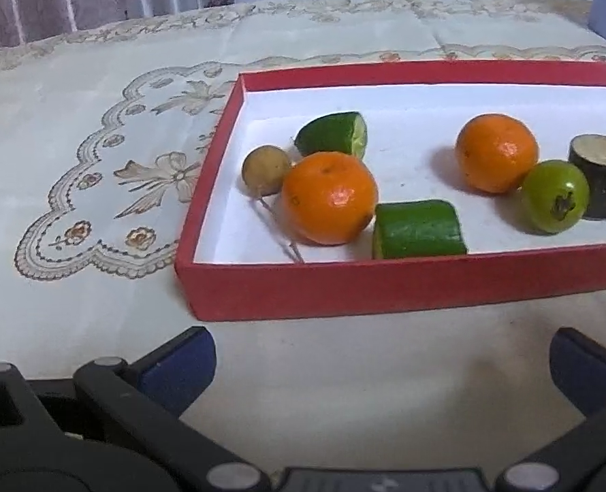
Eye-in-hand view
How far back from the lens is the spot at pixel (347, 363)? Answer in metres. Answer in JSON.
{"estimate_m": 0.187}
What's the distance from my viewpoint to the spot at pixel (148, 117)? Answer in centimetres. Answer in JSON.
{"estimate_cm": 37.5}
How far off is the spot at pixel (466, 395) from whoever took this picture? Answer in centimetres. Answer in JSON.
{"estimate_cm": 17.0}
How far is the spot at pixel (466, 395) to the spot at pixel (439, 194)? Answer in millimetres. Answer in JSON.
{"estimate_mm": 123}
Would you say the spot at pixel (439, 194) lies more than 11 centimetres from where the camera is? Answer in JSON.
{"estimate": true}
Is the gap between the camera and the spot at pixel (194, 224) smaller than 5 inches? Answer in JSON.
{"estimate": false}
